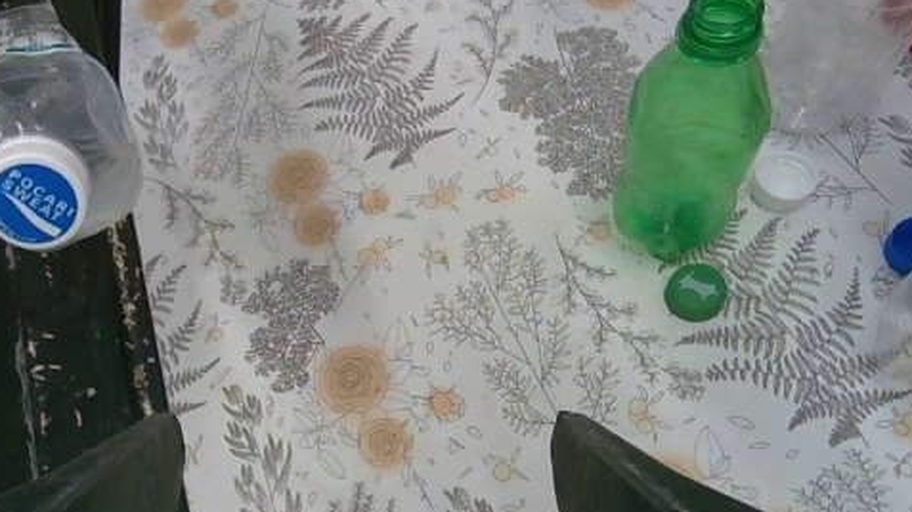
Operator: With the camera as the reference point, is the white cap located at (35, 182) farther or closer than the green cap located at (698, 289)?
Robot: closer
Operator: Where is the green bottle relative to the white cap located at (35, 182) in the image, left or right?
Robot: right
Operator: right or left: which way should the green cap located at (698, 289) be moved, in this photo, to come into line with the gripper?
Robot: left
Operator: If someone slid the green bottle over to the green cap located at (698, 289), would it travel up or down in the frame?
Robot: down
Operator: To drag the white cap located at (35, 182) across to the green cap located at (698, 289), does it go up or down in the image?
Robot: down
